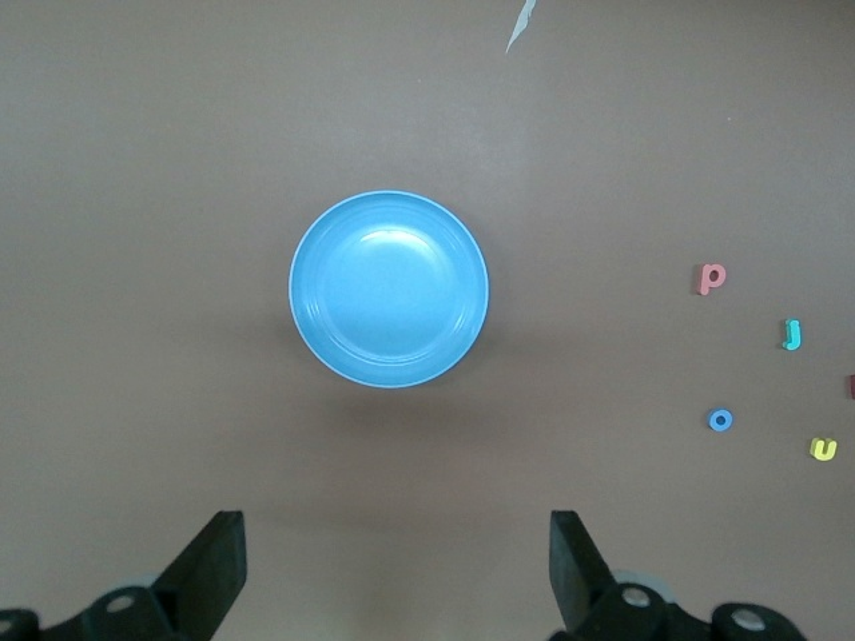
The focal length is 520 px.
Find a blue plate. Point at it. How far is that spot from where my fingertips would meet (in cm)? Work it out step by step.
Where the fingertips would meet: at (399, 522), depth ≈ 16.4 cm
Blue plate: at (388, 287), depth ≈ 53.2 cm
Ahead = object depth − fingertip depth = 53.2 − 16.4 = 36.8 cm
Right of the fingertips ≈ -3.4 cm
Down from the fingertips ≈ -10.2 cm
Total distance = √(ahead² + right² + down²) = √(36.8² + (-3.4)² + (-10.2)²) = 38.3 cm
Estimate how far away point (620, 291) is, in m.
0.54
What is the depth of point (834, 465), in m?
0.59
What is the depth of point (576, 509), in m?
0.59
